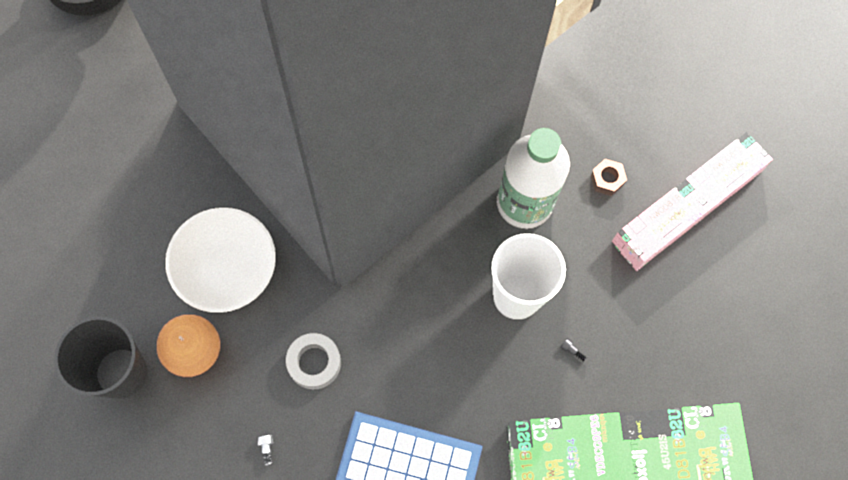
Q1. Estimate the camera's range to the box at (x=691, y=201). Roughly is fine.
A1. 103 cm

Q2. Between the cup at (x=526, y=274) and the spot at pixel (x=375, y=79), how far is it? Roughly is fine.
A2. 41 cm

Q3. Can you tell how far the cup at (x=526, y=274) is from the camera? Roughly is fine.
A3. 103 cm

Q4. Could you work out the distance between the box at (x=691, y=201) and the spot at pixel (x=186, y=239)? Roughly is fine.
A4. 53 cm

